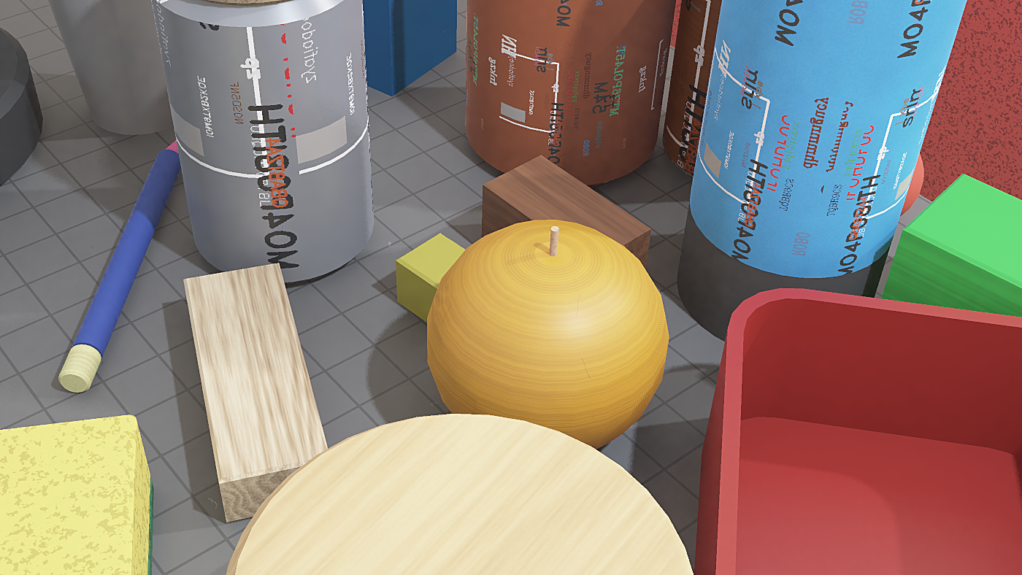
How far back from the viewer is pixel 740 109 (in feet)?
1.347

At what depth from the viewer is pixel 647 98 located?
518mm

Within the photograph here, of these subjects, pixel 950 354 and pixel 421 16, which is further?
pixel 421 16

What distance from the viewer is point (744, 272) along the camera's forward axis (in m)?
0.445

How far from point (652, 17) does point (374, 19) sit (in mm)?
140

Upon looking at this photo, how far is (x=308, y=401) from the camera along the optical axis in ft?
1.350

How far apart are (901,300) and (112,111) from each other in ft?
1.121

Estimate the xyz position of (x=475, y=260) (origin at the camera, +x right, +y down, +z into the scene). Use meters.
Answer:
(-0.011, -0.009, 0.397)

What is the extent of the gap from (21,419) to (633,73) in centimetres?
26.5

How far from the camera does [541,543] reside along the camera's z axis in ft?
0.706

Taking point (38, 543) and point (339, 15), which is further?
point (339, 15)

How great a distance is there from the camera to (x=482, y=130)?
0.533m

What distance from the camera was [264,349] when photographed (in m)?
0.429

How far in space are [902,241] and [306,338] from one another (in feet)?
0.712

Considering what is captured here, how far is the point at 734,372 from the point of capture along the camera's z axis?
1.230ft

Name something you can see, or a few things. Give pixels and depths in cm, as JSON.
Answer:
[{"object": "marker", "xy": [120, 274], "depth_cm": 47.2}]

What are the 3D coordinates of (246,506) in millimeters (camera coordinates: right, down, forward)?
(-85, 70, 397)

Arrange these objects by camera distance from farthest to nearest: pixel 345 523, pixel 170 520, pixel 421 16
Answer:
pixel 421 16
pixel 170 520
pixel 345 523
